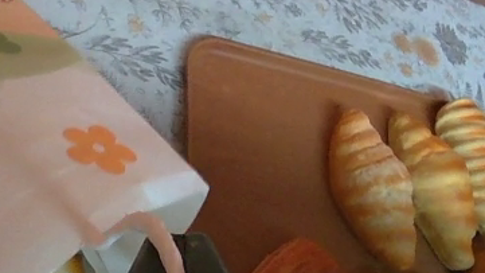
jaw tip to the brown board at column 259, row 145 distance = 37.0 cm
